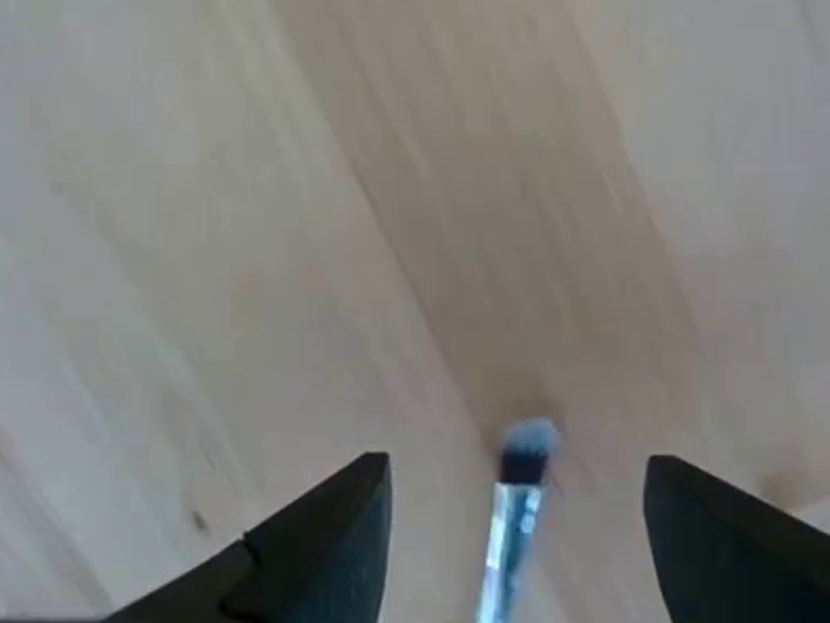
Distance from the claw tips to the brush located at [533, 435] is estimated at 2.9 centimeters.
